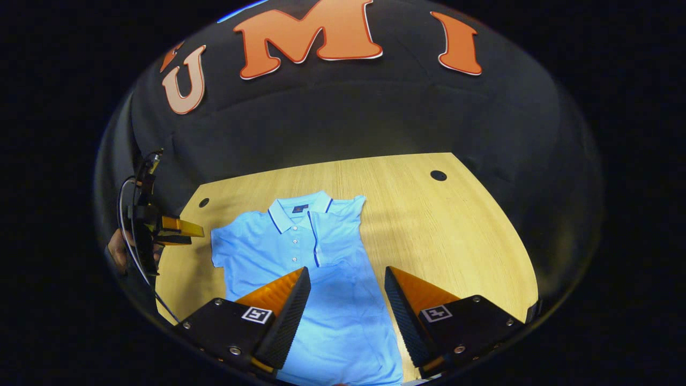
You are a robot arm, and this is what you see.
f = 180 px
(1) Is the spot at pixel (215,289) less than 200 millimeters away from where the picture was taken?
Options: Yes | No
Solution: No
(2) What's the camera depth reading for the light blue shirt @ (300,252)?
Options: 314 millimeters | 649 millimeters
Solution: 314 millimeters
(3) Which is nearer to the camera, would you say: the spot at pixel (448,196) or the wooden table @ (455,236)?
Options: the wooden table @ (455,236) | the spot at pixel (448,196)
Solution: the wooden table @ (455,236)
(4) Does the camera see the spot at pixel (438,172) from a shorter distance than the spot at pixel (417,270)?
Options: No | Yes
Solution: No
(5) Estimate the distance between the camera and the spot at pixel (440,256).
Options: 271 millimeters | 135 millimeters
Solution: 271 millimeters
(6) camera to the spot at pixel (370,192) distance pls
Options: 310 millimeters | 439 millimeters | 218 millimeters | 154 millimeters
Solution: 439 millimeters
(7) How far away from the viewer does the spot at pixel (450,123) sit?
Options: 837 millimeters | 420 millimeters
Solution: 420 millimeters
